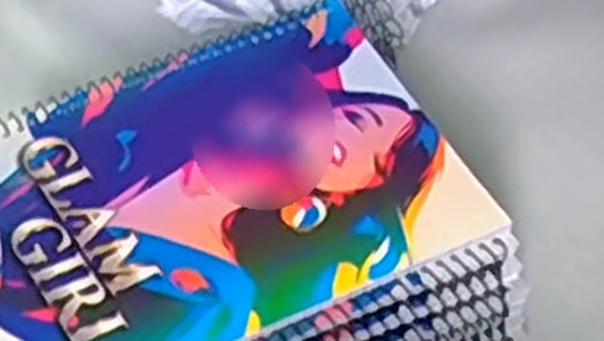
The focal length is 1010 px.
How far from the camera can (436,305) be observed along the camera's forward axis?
0.399 metres

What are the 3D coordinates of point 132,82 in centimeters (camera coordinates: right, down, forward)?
(-7.6, -3.9, 45.0)

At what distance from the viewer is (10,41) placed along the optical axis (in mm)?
595

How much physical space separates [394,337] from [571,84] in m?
0.217

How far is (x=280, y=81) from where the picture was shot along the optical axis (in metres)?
0.450

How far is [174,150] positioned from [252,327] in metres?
0.094

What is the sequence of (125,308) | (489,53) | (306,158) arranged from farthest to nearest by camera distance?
(489,53) → (306,158) → (125,308)

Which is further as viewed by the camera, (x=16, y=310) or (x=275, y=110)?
(x=275, y=110)

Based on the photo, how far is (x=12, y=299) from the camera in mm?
381

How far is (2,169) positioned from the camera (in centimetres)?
42.3

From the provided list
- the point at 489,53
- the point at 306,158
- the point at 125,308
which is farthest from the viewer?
the point at 489,53

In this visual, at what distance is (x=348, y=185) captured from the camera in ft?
1.355

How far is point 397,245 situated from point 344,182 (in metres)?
0.037

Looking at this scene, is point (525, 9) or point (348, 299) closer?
point (348, 299)

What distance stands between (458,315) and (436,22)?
24.5 centimetres

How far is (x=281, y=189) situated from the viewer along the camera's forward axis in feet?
1.360

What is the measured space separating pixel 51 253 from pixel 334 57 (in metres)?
0.156

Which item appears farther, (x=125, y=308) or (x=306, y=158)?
(x=306, y=158)

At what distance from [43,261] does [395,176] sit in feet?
0.478

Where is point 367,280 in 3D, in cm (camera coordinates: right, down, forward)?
(2.5, 4.1, 38.4)

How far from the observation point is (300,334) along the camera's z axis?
0.378 meters

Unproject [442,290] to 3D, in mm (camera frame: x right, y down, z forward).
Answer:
(54, 47, 397)

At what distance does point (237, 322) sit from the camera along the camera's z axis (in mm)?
372
